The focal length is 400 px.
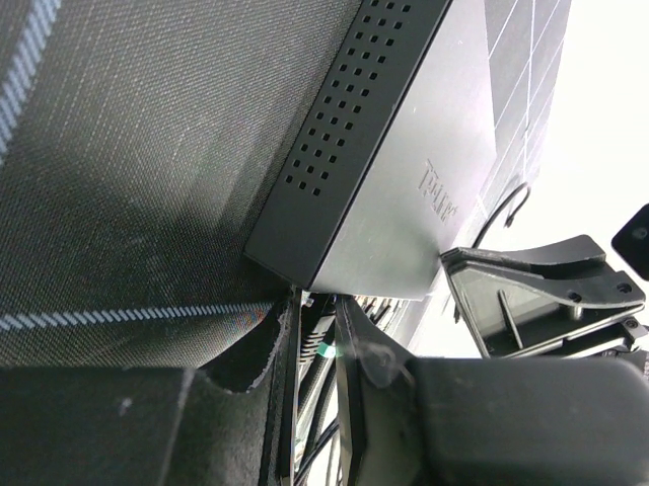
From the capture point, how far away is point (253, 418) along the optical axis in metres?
0.049

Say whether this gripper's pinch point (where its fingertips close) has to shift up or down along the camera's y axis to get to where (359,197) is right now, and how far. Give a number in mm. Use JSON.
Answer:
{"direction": "up", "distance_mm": 31}

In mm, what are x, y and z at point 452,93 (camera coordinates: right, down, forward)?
(42, -50, 131)

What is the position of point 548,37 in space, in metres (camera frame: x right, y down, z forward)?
(0.192, -0.179, 0.340)

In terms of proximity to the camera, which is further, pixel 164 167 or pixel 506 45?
pixel 506 45

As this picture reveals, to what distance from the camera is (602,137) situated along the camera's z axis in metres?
0.624

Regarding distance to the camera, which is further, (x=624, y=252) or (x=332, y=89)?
(x=624, y=252)

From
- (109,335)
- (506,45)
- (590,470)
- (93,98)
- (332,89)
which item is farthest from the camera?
(506,45)

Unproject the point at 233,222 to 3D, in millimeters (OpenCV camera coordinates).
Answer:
(-25, -6, 108)

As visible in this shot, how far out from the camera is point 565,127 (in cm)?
64.5

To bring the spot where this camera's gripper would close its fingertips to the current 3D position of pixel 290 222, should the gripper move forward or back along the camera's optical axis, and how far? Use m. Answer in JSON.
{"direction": "back", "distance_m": 0.038}

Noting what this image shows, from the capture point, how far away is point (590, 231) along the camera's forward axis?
893mm

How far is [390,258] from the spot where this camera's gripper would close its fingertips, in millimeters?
32

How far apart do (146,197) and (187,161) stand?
0.012 metres

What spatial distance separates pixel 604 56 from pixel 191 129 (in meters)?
0.512

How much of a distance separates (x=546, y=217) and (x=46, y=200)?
103.9cm

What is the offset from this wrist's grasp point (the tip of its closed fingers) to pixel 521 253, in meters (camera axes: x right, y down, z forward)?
(0.129, -0.013, 0.105)

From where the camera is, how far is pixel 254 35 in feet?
0.285

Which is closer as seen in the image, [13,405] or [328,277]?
[13,405]

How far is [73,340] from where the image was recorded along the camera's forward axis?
0.083m

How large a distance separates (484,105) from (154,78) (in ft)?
0.449

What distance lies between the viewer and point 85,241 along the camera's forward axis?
0.075 metres

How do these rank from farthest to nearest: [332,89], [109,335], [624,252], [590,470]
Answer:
[624,252], [332,89], [109,335], [590,470]

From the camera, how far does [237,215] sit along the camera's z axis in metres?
0.109

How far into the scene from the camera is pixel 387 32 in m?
0.106

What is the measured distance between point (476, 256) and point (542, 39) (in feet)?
0.716
